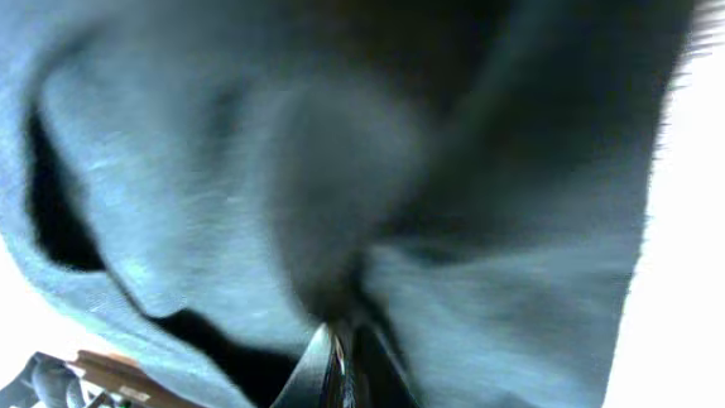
Input: What's the depth of the fabric located at 322,159 in this frame, in mm? Digits only.
Output: 107
Input: is the point at 83,361 nearer to camera compared to the point at 378,306
Write 1 for yes and 0 for no.
Output: 0
Input: Less than 59 mm from the camera: is that where the point at 387,25 is? Write 1 for yes and 0 for no.
Output: 0
Input: Please estimate how far the point at 585,14 lies from the fabric located at 322,159. (in mm) Digits only.
Output: 65
Input: Checking: how far is the point at 437,30 from my camera right now, in mm? Digits only.
Output: 81
Input: Would the point at 249,4 be more than 140 mm from the camera in this shot? Write 1 for yes and 0 for no.
Output: 0
Input: Estimate depth: the point at 457,168. (in mm) Digits only.
Output: 97
